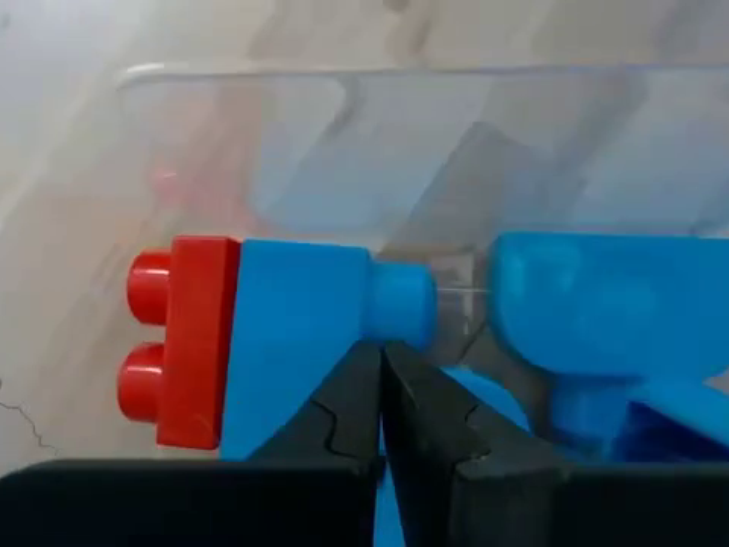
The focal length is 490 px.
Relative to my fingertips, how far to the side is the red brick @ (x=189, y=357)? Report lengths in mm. Should be 51 mm to the left.
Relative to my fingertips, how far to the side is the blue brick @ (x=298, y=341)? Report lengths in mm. Should be 20 mm to the left.
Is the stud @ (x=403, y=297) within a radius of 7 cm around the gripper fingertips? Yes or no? yes
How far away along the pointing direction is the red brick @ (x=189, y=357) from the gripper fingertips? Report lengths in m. I'd say 0.024 m.
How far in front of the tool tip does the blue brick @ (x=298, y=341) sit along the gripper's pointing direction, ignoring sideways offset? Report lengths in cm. The blue brick @ (x=298, y=341): 2.0 cm.
